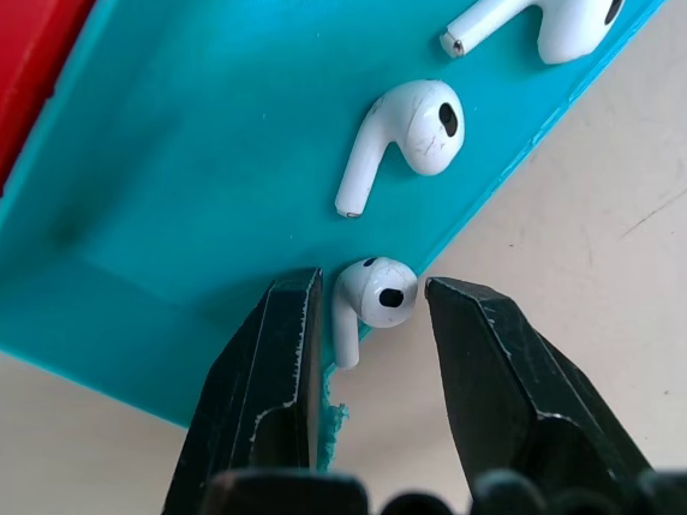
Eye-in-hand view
**What's the length of the vector from the spot at pixel (x=472, y=469) to the spot at pixel (x=679, y=355)?
A: 0.155 m
B: 0.091 m**
B

**What is the Euclidean distance between the spot at pixel (x=51, y=311) and the spot at pixel (x=520, y=199)?
A: 0.096 m
B: 0.023 m
C: 0.047 m**
A

**Estimate depth: the spot at pixel (x=679, y=355).
A: 1.001 m
B: 0.506 m
C: 0.129 m
D: 0.256 m**
C

**Is it the spot at pixel (x=472, y=469) or the spot at pixel (x=239, y=265) that's closer to the camera?
A: the spot at pixel (x=472, y=469)
B: the spot at pixel (x=239, y=265)**
A

**Find the distance between the spot at pixel (x=167, y=353) and the spot at pixel (x=239, y=265).
A: 0.011 m
B: 0.023 m**
B

**distance camera the spot at pixel (x=51, y=311)
A: 0.039 m
B: 0.009 m
C: 0.018 m
D: 0.083 m**
D

**What's the camera depth reading for the spot at pixel (x=167, y=353)?
A: 0.095 m
B: 0.206 m**
A

**camera to the spot at pixel (x=520, y=199) distance pls
A: 0.828 m
B: 0.207 m
C: 0.415 m
D: 0.104 m**
D

